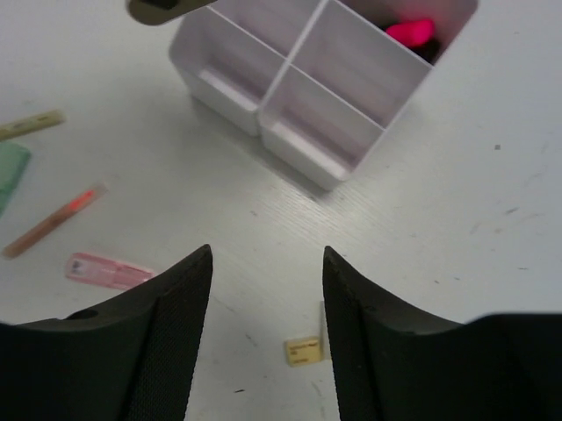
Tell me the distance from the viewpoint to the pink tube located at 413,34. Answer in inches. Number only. 10.7
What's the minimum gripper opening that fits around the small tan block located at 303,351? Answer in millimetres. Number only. 33
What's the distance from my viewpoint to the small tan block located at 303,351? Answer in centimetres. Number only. 32.8
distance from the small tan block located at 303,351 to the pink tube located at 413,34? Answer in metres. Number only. 0.292
